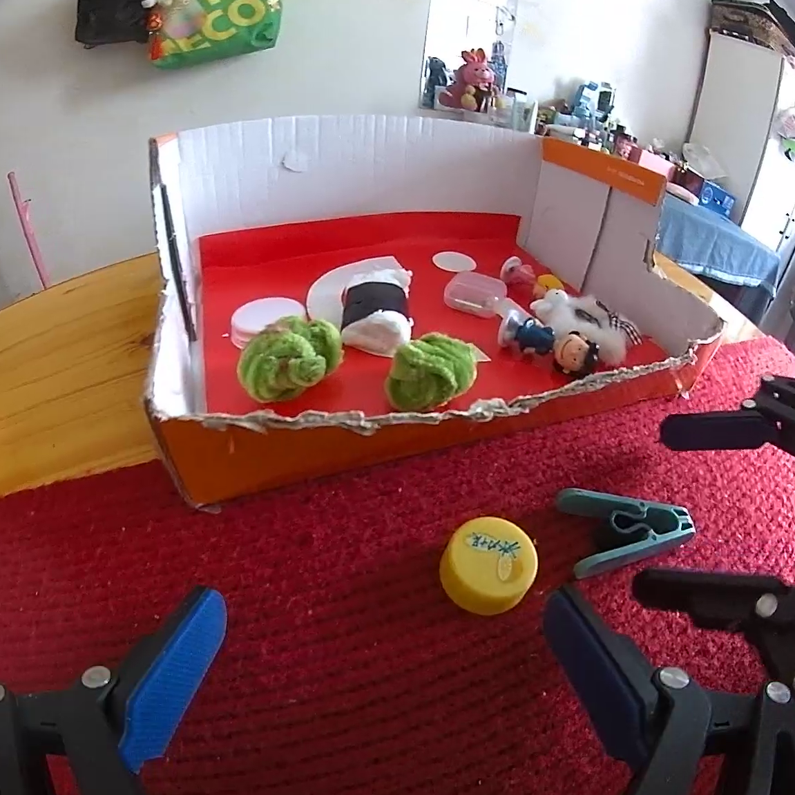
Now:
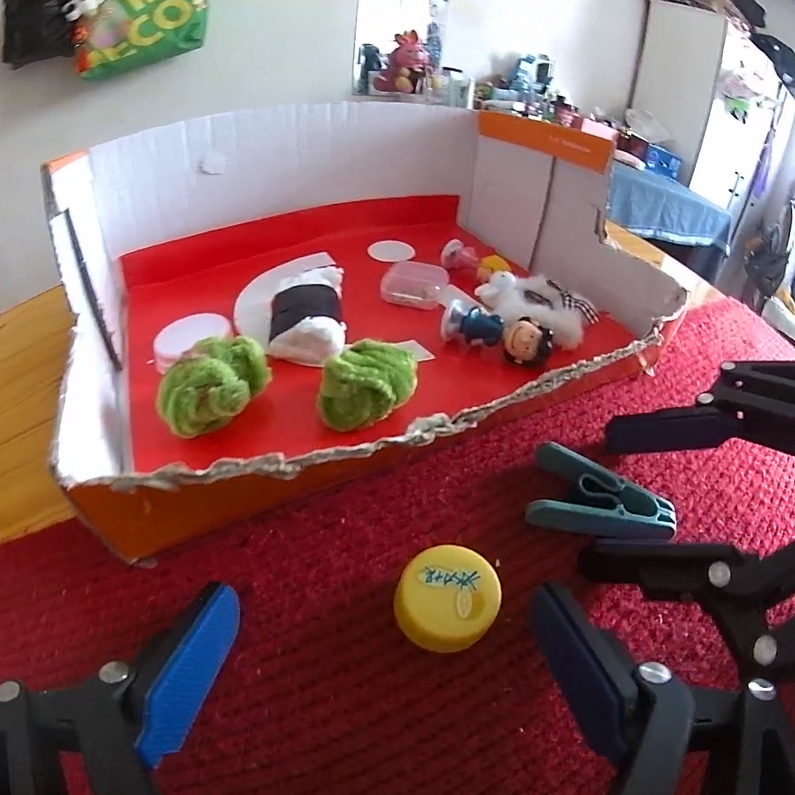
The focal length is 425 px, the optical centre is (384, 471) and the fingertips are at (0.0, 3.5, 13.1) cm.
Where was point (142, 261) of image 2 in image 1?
[220, 244]
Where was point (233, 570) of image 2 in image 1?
[295, 522]
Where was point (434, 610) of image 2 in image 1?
[477, 571]
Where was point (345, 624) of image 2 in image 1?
[393, 579]
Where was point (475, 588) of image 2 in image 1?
[515, 556]
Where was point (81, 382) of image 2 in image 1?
[170, 337]
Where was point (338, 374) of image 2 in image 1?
[409, 358]
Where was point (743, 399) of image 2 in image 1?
[780, 410]
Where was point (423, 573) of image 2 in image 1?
[470, 537]
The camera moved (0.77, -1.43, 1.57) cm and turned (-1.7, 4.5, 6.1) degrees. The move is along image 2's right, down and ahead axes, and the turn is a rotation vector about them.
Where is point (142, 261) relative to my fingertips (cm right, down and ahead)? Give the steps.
Match in image 1: (220, 244)
Lens distortion: too large to triangulate
Depth by eye: about 20.9 cm
Right of the camera: about -15.0 cm
Down from the camera: about -13.1 cm
From the fingertips = (right, down, depth) - fingertips = (-15.0, -13.1, 20.9) - (0.0, 3.5, 13.1) = (-15.0, -16.6, 7.8) cm
Between the fingers? no
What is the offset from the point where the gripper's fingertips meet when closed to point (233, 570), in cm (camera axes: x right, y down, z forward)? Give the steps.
Match in image 1: (295, 522)
Lens distortion: too large to triangulate
Depth by eye: about 12.7 cm
Right of the camera: about -4.8 cm
Down from the camera: about 3.2 cm
From the fingertips = (right, down, depth) - fingertips = (-4.8, 3.2, 12.7) - (0.0, 3.5, 13.1) = (-4.8, -0.3, -0.4) cm
Between the fingers? maybe
